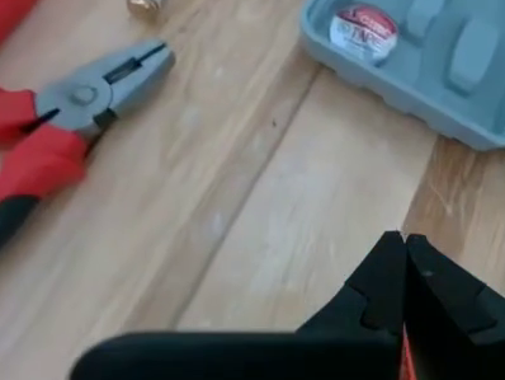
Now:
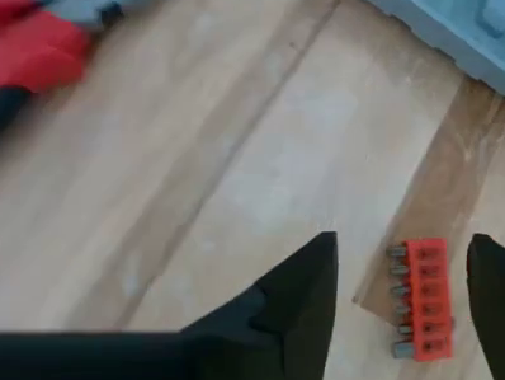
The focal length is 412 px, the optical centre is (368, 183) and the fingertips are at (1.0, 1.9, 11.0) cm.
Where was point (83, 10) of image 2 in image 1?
[81, 119]
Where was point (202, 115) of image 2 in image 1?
[193, 198]
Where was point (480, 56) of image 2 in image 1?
[448, 118]
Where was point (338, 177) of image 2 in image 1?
[326, 243]
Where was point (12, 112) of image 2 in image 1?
[19, 219]
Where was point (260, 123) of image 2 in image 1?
[250, 200]
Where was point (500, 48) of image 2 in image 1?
[469, 107]
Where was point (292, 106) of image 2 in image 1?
[278, 180]
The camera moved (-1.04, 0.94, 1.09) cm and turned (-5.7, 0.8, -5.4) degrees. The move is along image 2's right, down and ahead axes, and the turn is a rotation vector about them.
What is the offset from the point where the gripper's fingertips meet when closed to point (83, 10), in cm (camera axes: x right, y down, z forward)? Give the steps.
Match in image 1: (81, 119)
Lens distortion: small
With the camera's turn undone = (81, 119) rotated by (5.7, -0.8, 5.4) degrees = (75, 47)
Parallax in y = 47 - 10 = 37 px
Pixels from centre = 47 - 183 = -136 px
Depth = (focal length · move down - pixels from centre · move ahead) / parallax = (412 · 0.94 - (-136) · 1.09) / 37 = (387.28 - (-148.24)) / 37 = 535.52 / 37 = 14.5 cm
Right of the camera ≈ -10.2 cm
Down from the camera ≈ -6.1 cm
Offset = (right, down, depth) - fingertips = (-10.2, -6.1, 14.5) - (1.0, 1.9, 11.0) = (-11.2, -8.0, 3.5) cm
Is that point where the fingertips would close? no
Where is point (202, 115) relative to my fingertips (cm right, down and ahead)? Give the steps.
Match in image 1: (193, 198)
Lens distortion: small
With the camera's turn undone = (193, 198) rotated by (5.7, -0.8, 5.4) degrees = (187, 140)
Parallax in y = 140 - 115 = 25 px
Pixels from centre = 140 - 183 = -43 px
Depth = (focal length · move down - pixels from centre · move ahead) / parallax = (412 · 0.94 - (-43) · 1.09) / 25 = (387.28 - (-46.87)) / 25 = 434.15 / 25 = 17.4 cm
Right of the camera = (x - centre x) · depth / focal length = (202 - 368) · 17.4 / 412 = -7.0 cm
Down from the camera = (y - centre y) · depth / focal length = (115 - 183) · 17.4 / 412 = -2.9 cm
Offset = (right, down, depth) - fingertips = (-7.0, -2.9, 17.4) - (1.0, 1.9, 11.0) = (-8.0, -4.8, 6.4) cm
Is that point where the fingertips would close? no
